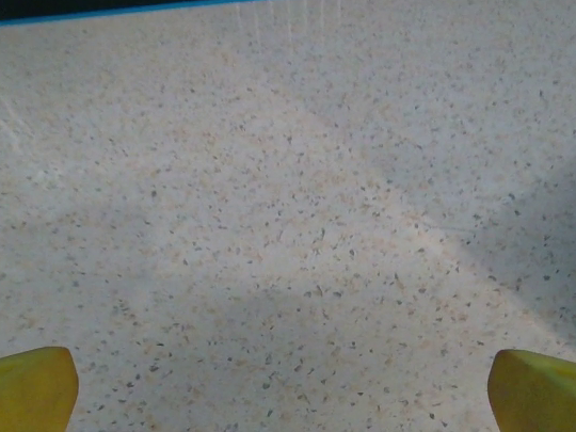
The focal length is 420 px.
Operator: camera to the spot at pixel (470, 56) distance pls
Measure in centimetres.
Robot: The spot at pixel (470, 56) sits about 32.6 cm away.
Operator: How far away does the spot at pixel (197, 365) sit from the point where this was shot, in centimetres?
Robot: 18.9 cm, roughly.
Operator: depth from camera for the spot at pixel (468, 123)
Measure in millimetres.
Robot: The camera is 279 mm from the spot at pixel (468, 123).
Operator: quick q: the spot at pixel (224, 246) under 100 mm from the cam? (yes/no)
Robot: No
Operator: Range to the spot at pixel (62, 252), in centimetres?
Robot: Approximately 23.4 cm.
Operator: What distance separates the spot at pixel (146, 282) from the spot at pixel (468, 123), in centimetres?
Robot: The distance is about 22.6 cm.
